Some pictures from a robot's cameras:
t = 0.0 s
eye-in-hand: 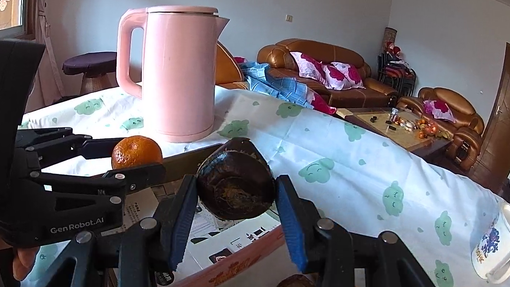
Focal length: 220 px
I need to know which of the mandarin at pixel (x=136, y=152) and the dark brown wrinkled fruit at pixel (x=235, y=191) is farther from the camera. the mandarin
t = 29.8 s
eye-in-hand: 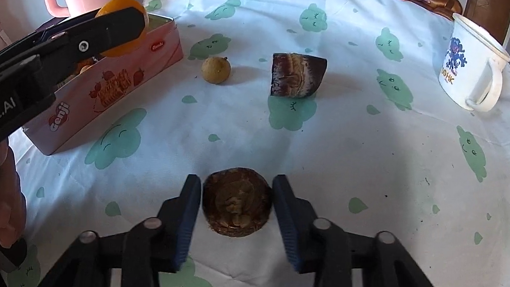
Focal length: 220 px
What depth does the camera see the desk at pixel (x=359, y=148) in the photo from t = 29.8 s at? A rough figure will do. 15 cm
